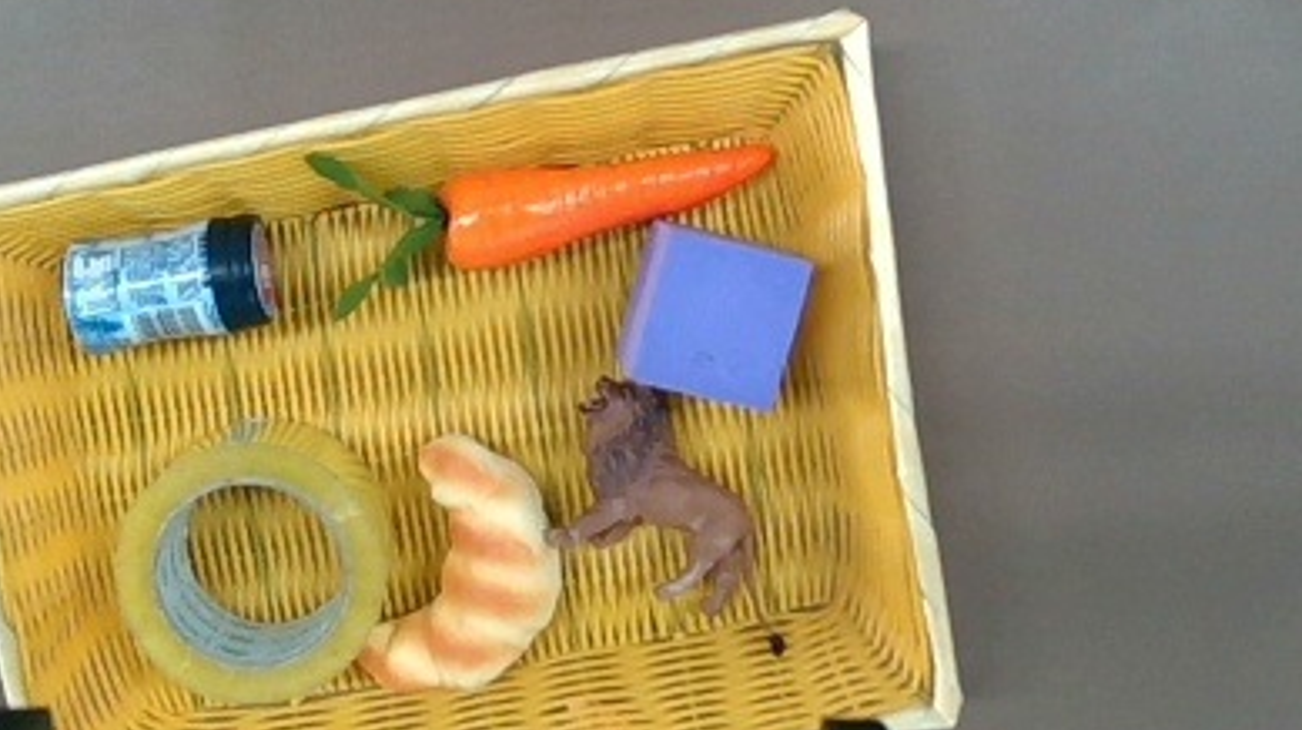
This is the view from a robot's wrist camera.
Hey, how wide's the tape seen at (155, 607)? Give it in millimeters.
My estimate is 113 mm.

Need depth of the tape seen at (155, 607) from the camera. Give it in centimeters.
It's about 53.6 cm away.

